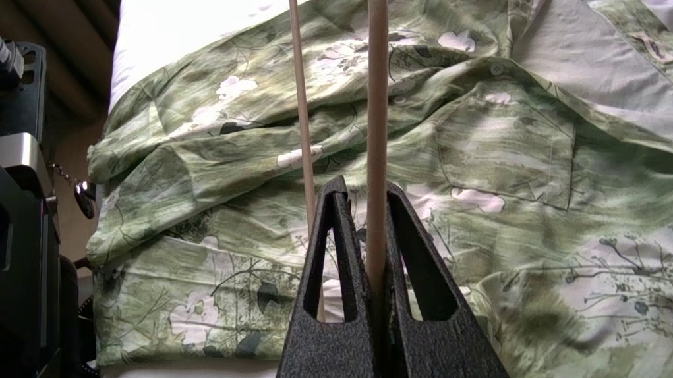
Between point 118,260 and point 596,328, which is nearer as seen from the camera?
point 596,328

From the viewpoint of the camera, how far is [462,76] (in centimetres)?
41.7

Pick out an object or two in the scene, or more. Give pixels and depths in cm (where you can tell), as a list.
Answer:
- hanger (376, 100)
- shirt (531, 231): 32.6 cm

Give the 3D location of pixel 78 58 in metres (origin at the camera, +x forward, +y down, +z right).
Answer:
(1.336, -0.415, -0.821)

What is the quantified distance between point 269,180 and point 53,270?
9.99 inches

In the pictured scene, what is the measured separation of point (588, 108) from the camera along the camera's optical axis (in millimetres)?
371

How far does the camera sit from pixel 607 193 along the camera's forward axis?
33.5 centimetres

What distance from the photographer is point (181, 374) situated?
0.316 m

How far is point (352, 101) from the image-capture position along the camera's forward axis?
0.434 meters

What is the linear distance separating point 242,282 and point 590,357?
0.254 metres

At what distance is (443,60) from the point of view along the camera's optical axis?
0.441 m

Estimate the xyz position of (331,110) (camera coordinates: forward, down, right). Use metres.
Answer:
(0.430, -0.078, -0.005)

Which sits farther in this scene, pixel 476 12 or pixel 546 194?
pixel 476 12

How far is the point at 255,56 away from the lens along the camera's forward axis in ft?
1.621

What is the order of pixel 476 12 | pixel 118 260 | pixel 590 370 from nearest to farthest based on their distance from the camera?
pixel 590 370, pixel 118 260, pixel 476 12

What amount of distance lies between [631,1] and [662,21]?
0.127 feet

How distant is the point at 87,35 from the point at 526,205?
142.6 centimetres

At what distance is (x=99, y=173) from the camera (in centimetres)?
43.9
